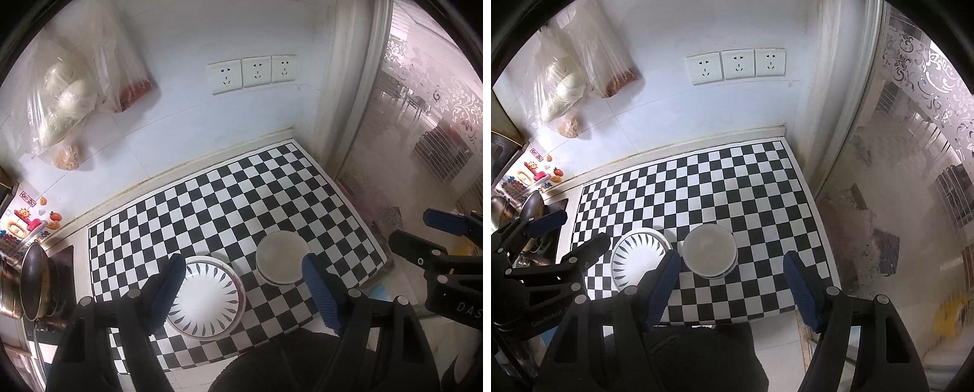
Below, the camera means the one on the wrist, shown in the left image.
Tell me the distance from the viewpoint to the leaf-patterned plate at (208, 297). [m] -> approx. 0.40 meters
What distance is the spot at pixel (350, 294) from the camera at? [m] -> approx. 0.07 meters
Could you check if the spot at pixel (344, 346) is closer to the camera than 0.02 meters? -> no
